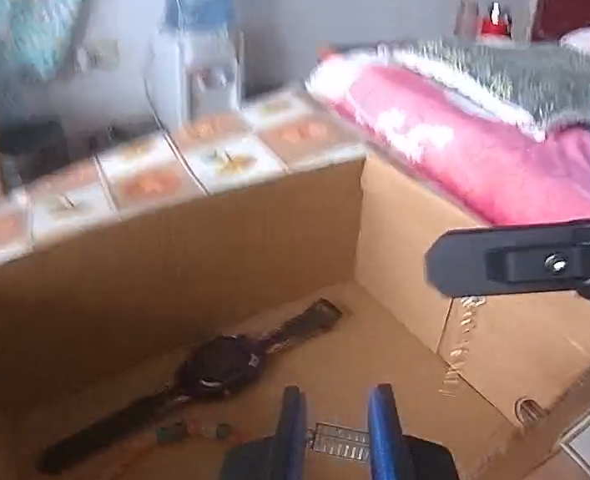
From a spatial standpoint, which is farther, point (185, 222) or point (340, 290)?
point (340, 290)

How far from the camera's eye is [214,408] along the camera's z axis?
30.8 centimetres

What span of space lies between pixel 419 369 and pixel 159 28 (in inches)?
67.07

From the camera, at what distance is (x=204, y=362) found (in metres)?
0.325

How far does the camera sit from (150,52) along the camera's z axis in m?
1.760

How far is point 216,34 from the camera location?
1640 millimetres

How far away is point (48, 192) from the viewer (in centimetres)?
53.7

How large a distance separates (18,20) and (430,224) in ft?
5.484

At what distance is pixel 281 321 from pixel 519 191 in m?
0.311

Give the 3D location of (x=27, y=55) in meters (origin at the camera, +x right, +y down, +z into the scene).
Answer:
(-0.913, -0.639, 1.505)

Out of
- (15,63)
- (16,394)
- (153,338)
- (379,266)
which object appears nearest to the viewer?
(16,394)

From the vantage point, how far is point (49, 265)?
0.272m

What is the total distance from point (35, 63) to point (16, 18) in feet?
0.578

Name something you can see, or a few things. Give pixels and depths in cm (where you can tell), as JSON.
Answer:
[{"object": "water dispenser", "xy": [200, 54]}, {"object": "bead bracelet", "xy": [196, 434]}, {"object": "small silver clip", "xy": [340, 442], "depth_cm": 13.3}, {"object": "black watch", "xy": [221, 367], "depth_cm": 32.2}, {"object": "pink blanket", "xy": [496, 163], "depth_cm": 54.9}, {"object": "open cardboard box", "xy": [413, 213], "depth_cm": 34.3}]

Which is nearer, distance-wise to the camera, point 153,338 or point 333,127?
point 153,338

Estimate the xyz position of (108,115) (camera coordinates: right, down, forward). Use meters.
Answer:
(-0.696, -0.471, 1.800)

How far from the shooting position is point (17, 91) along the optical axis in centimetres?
155.0

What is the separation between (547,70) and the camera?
74.6 centimetres
